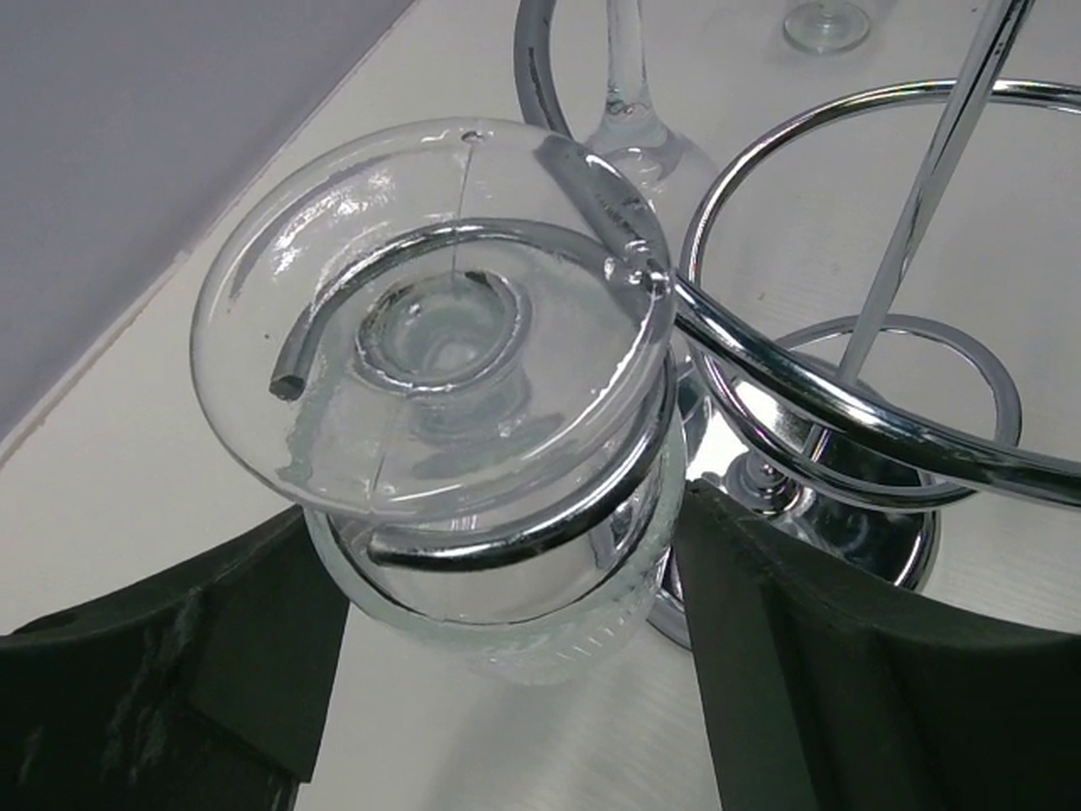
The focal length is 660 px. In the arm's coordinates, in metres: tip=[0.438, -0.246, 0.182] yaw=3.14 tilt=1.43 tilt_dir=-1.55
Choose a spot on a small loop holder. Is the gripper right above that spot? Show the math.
Small loop holder: pixel (507, 235)
Spot straight below the gripper: (516, 496)
Offset right in the image ≈ 0.015 m
Offset up in the image ≈ 0.003 m
Image right, in the arm's axes = (cos(yaw), sin(yaw)) = (cos(3.14), sin(3.14)) = (-1.000, 0.002)
Image up, in the arm's axes = (-sin(yaw), cos(yaw)) = (-0.002, -1.000)
Move = offset right * image right + offset up * image up = 0.015 * (-1.000, 0.002) + 0.003 * (-0.002, -1.000) = (-0.015, -0.003) m
New position = tip + move = (0.438, -0.246) + (-0.015, -0.003) = (0.423, -0.249) m
Distance to move = sqrt((-0.015)^2 + (-0.003)^2) = 0.015 m
Lined up (within 0.02 m)? 0.015 < 0.02, so yes
